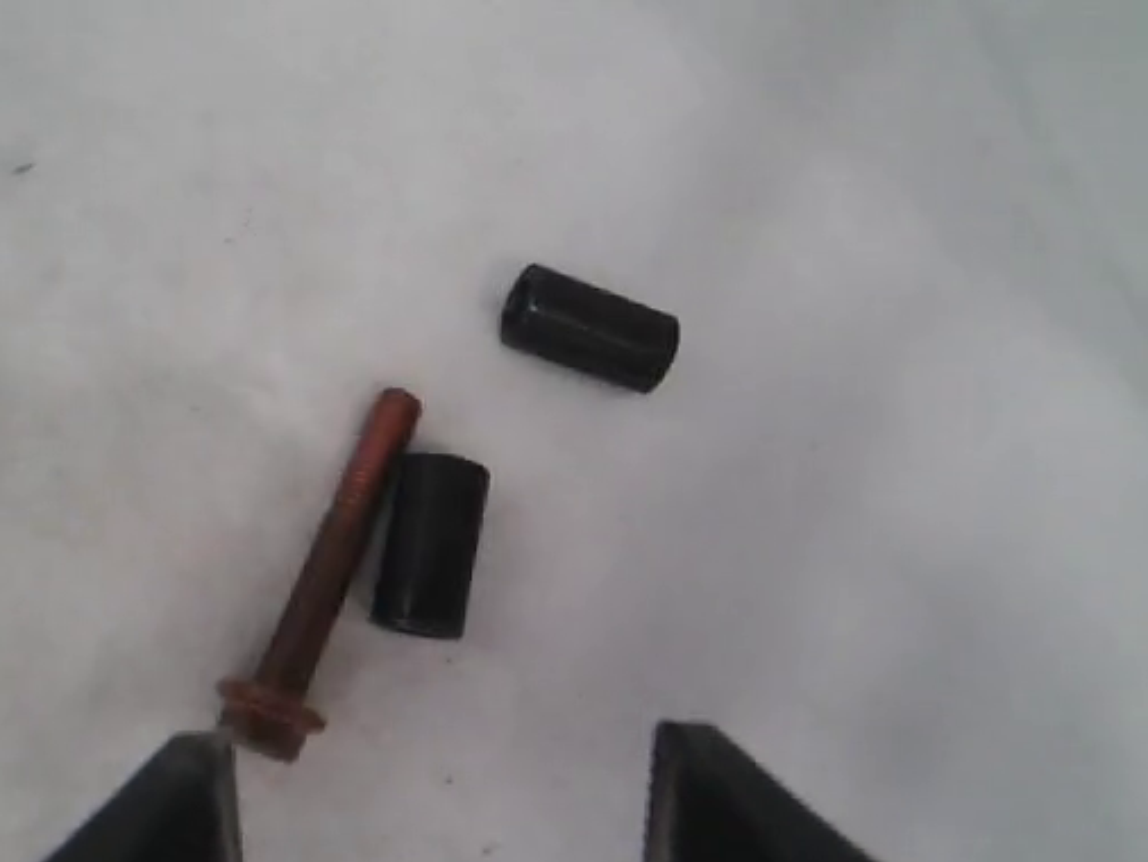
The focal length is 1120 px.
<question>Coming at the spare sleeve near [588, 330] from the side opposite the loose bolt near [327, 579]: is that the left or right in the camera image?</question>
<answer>right</answer>
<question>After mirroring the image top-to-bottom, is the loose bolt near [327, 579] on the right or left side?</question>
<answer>left</answer>
